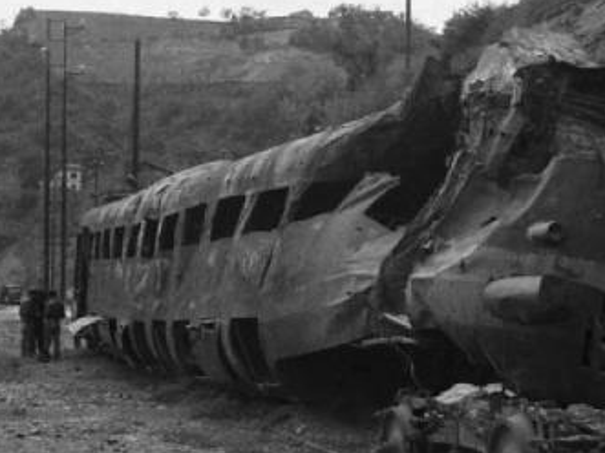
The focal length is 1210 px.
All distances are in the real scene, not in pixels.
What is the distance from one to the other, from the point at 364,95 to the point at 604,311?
45447 millimetres

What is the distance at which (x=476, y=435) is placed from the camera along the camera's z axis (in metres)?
8.93

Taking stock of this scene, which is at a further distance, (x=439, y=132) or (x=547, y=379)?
(x=439, y=132)

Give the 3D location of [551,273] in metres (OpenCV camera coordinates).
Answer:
(1.82, 0.34, 8.83)

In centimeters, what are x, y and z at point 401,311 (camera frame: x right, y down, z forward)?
(92, 79, 1127)

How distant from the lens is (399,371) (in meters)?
13.6

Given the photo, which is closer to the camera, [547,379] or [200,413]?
[547,379]

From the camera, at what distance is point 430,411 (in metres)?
10.0

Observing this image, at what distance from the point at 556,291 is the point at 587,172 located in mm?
1202

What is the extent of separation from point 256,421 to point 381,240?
399 centimetres

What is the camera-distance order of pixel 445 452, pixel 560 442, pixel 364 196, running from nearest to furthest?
pixel 560 442
pixel 445 452
pixel 364 196

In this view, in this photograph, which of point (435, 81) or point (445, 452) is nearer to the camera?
point (445, 452)

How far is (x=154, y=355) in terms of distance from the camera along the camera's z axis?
64.1ft

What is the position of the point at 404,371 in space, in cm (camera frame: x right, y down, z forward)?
(114, 162, 1348)

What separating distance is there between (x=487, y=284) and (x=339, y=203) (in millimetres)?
4216

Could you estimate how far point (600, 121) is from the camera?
10.2 m

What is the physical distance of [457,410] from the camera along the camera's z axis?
9367 mm

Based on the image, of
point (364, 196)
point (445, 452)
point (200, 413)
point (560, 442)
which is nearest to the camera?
point (560, 442)

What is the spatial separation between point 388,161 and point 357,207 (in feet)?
2.80

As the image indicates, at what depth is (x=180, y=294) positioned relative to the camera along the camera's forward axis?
56.5 feet

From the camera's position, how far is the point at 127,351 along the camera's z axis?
71.6ft

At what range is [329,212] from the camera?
13068 mm

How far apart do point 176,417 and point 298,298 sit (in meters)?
3.97
